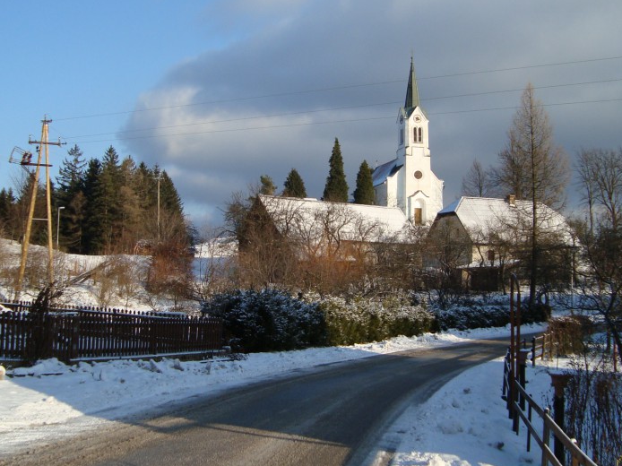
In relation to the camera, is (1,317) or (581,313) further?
(581,313)

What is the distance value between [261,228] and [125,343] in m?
28.1

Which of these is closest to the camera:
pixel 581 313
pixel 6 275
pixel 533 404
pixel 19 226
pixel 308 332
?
pixel 533 404

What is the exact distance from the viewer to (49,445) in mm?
8333

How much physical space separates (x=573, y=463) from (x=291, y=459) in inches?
135

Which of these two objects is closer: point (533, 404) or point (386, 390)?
point (533, 404)

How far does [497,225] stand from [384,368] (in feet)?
147

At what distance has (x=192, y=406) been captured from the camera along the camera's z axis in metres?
11.9

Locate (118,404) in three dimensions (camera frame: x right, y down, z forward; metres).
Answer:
(-3.53, 3.15, 11.69)

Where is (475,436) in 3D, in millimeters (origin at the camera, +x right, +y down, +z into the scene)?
(2681, 3325, 10504)

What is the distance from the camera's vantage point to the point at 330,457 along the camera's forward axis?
855 centimetres

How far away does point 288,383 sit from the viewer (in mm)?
15587

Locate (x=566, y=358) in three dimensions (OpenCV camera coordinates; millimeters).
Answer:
(9350, 4600, 23524)

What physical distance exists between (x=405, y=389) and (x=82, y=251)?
58856 millimetres

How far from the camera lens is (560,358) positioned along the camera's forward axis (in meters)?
24.2

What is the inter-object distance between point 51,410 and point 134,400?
1882mm

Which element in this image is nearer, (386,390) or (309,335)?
(386,390)

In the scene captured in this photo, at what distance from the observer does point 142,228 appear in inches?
2333

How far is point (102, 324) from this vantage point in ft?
53.7

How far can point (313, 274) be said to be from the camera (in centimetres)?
3444

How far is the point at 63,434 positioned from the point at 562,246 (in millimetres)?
37645

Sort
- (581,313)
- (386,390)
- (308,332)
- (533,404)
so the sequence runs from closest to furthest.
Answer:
(533,404)
(386,390)
(581,313)
(308,332)

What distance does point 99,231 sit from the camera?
65.6 m
